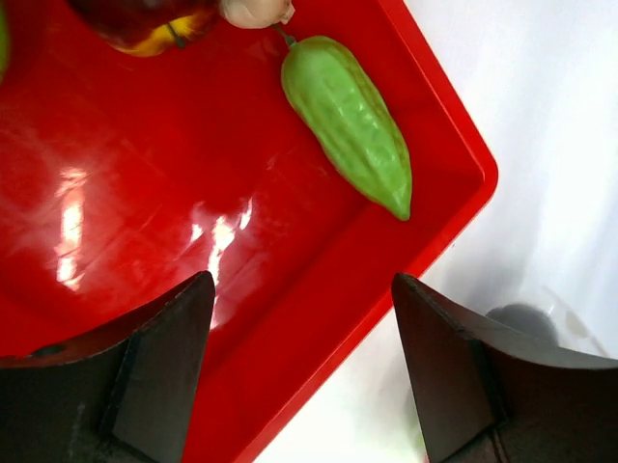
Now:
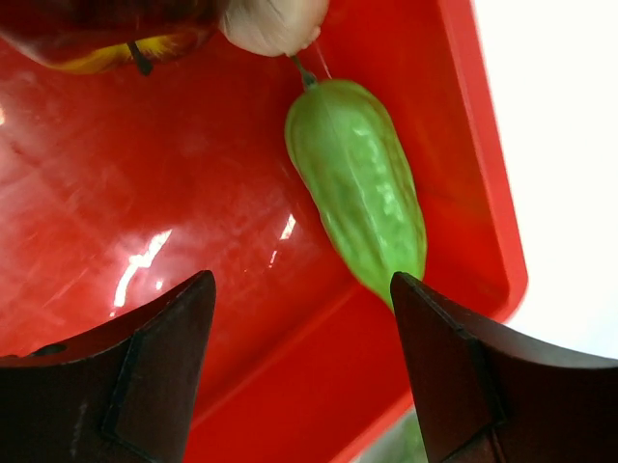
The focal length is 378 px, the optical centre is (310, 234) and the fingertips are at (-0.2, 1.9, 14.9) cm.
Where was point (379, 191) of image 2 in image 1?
[354, 107]
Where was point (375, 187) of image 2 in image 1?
[349, 105]
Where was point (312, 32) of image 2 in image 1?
[287, 7]
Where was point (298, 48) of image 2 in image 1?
[277, 17]
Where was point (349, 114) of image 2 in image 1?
[320, 56]
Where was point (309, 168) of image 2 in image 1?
[300, 101]
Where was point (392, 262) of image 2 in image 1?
[380, 167]
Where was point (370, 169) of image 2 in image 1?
[342, 90]
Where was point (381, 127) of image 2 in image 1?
[346, 61]
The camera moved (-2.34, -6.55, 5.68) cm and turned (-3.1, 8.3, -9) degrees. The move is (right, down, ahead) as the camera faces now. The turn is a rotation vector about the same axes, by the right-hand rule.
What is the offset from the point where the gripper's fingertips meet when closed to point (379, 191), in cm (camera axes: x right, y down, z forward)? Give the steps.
Match in image 1: (354, 107)
Lens distortion: small
With the camera's turn undone = (354, 107) rotated by (3.1, -8.3, 9) degrees = (321, 90)
Parallax in y = 90 - 191 = -101 px
Pixels from centre = 90 - 234 = -144 px
Depth = (focal length * move down - pixels from centre * move ahead) / parallax = (378 * (-6.55) - (-144) * 5.68) / (-101) = (-2475.9 - (-817.92)) / (-101) = -1657.98 / (-101) = 16.4 cm
Right of the camera = (x - centre x) * depth / focal length = (379 - 310) * 16.4 / 378 = 3.0 cm
Down from the camera = (y - centre y) * depth / focal length = (191 - 234) * 16.4 / 378 = -1.9 cm
Offset = (right, down, depth) - fingertips = (3.0, -1.9, 16.4) - (-0.2, 1.9, 14.9) = (3.2, -3.8, 1.5) cm
Would closing now pinch that exact spot? no
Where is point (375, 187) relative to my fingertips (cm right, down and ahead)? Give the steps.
Match in image 1: (349, 105)
Lens distortion: small
With the camera's turn undone = (349, 105) rotated by (3.1, -8.3, 9) degrees = (316, 86)
Parallax in y = 86 - 187 = -101 px
Pixels from centre = 86 - 234 = -148 px
Depth = (focal length * move down - pixels from centre * move ahead) / parallax = (378 * (-6.55) - (-148) * 5.68) / (-101) = (-2475.9 - (-840.64)) / (-101) = -1635.26 / (-101) = 16.2 cm
Right of the camera = (x - centre x) * depth / focal length = (375 - 310) * 16.2 / 378 = 2.8 cm
Down from the camera = (y - centre y) * depth / focal length = (187 - 234) * 16.2 / 378 = -2.0 cm
Offset = (right, down, depth) - fingertips = (2.8, -2.0, 16.2) - (-0.2, 1.9, 14.9) = (3.0, -3.9, 1.3) cm
Would closing now pinch that exact spot? no
